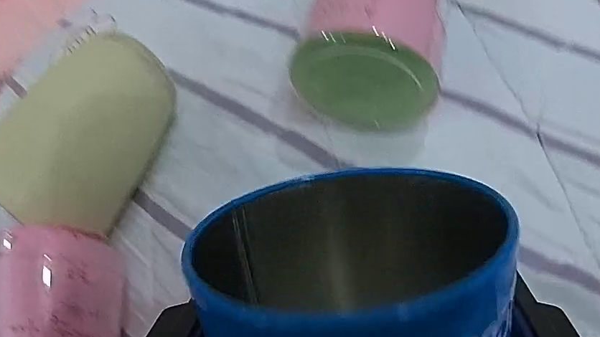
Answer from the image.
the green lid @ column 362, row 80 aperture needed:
2.4 inches
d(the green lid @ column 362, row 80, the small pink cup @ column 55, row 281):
5.8 inches
